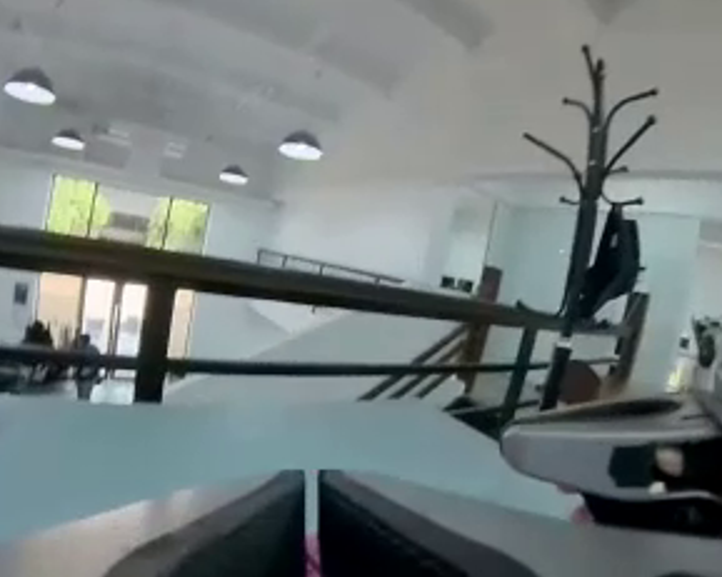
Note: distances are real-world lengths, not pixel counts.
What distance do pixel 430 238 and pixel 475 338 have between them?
1414mm

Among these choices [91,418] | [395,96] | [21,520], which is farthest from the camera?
[395,96]

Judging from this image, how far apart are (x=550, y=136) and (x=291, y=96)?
369.4 cm

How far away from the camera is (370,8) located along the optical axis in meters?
3.352

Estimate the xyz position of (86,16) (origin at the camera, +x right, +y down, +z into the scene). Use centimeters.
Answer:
(-313.2, -326.2, 308.5)

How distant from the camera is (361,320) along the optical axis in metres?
2.796

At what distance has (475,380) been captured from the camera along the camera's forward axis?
12.169 feet

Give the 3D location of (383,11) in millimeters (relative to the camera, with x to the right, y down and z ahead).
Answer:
(308, -2854, 3360)

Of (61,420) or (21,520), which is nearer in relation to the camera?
(21,520)

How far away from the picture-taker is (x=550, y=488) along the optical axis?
2.026 ft

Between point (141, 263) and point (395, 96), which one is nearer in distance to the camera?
point (141, 263)

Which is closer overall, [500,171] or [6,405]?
[6,405]

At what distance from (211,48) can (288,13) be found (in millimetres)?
1214

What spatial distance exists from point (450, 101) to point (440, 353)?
109.40 inches

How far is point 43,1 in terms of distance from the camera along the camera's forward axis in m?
2.662

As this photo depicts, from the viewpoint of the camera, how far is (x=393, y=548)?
2.84 inches

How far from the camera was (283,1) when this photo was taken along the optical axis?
3.316 metres

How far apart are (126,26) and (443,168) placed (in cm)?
417.7

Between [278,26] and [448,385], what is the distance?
4361 millimetres

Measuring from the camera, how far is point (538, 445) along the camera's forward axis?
0.162 m

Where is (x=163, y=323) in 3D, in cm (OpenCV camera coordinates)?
(-39.2, 7.2, 68.2)

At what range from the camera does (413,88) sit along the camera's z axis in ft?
14.539

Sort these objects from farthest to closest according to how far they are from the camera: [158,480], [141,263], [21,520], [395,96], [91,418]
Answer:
[395,96]
[141,263]
[91,418]
[158,480]
[21,520]
